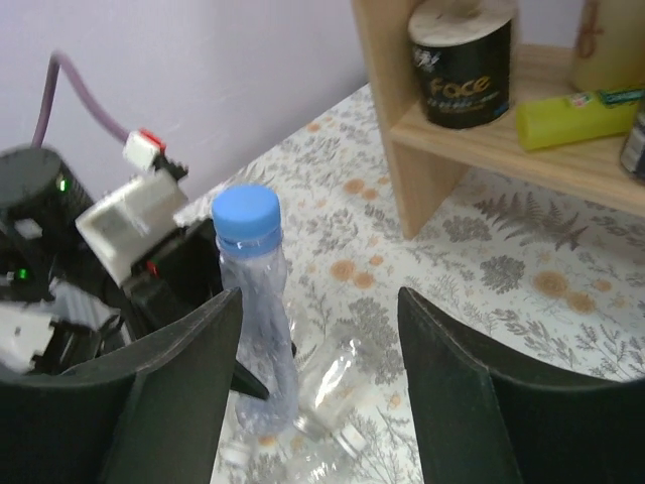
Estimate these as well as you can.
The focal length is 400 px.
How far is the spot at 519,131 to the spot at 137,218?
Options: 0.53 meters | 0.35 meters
0.35 meters
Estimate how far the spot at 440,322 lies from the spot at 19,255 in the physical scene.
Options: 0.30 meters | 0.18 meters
0.30 meters
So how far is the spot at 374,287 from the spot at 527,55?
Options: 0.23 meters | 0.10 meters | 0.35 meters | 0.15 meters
0.35 meters
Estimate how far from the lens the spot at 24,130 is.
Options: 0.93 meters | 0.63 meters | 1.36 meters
0.63 meters
